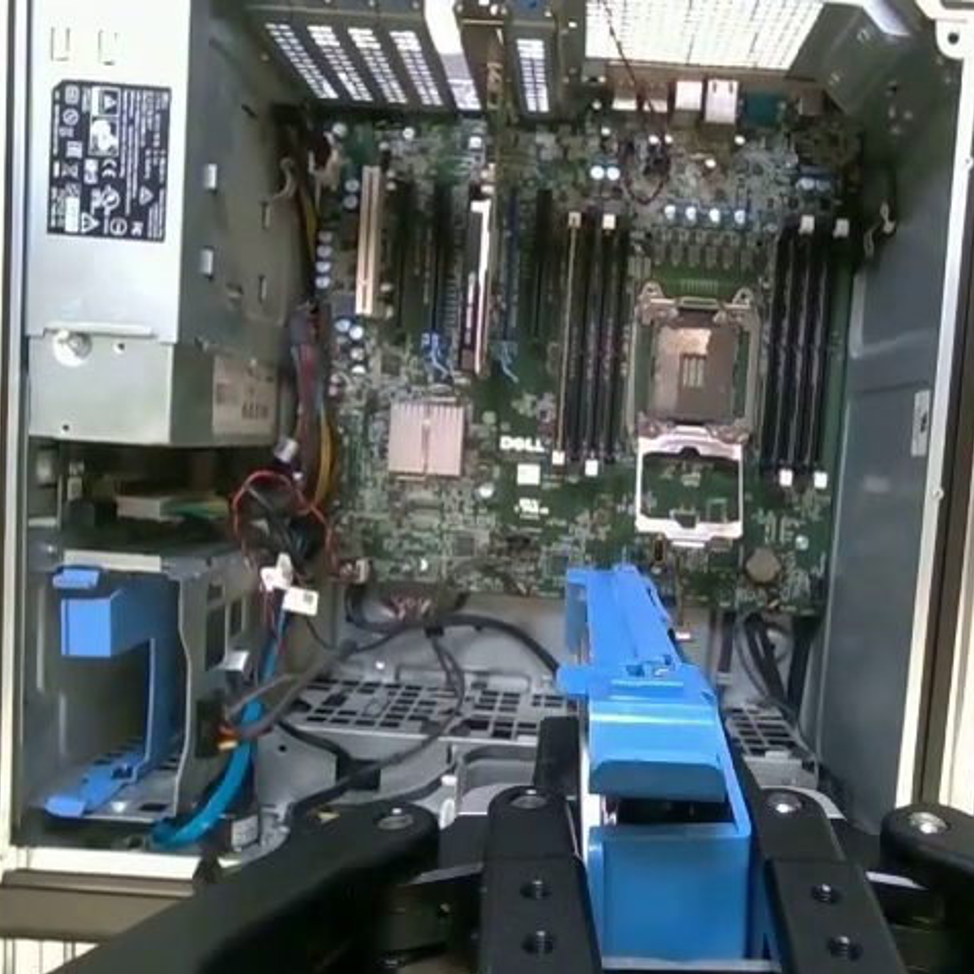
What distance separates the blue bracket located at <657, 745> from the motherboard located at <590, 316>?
40.7 cm.
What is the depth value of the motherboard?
49.4 cm.
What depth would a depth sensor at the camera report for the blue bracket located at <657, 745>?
11.4 cm.
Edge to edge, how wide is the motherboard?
31.3 cm.
